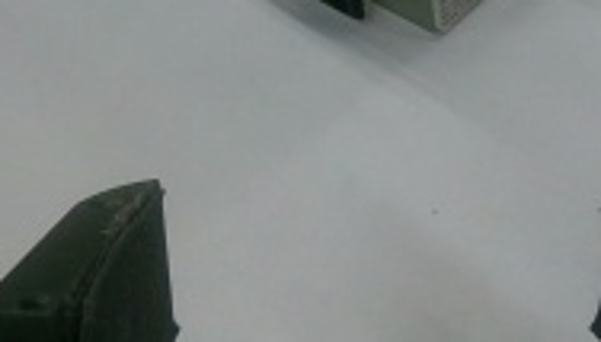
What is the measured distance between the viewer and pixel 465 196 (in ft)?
0.56

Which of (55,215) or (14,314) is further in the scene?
(55,215)

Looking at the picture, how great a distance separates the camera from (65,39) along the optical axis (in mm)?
256

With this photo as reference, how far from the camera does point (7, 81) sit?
0.25 meters

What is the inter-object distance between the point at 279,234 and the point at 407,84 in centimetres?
5.8

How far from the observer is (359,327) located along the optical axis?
0.16 metres

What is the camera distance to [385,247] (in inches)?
6.68

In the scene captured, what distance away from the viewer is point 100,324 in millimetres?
76

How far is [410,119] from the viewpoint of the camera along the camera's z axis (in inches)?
7.55

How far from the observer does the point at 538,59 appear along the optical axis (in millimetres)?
193

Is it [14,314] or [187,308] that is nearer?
[14,314]

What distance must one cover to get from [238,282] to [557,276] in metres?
0.08

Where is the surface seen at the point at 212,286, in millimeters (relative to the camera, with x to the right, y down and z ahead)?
(-22, 30, 177)

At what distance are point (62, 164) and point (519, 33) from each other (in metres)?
0.14

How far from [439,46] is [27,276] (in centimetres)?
15.5

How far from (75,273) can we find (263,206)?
11.3 centimetres

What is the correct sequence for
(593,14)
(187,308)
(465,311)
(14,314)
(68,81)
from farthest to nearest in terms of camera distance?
(68,81)
(593,14)
(187,308)
(465,311)
(14,314)

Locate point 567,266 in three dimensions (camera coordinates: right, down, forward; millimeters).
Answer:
(61, 22, 153)

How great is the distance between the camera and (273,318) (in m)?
0.17

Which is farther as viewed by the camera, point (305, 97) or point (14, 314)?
point (305, 97)

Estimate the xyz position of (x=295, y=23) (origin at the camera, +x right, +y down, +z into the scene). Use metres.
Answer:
(-0.001, -0.046, 0.228)

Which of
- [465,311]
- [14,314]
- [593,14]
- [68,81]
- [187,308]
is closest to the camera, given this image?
[14,314]

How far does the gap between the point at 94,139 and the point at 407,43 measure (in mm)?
101
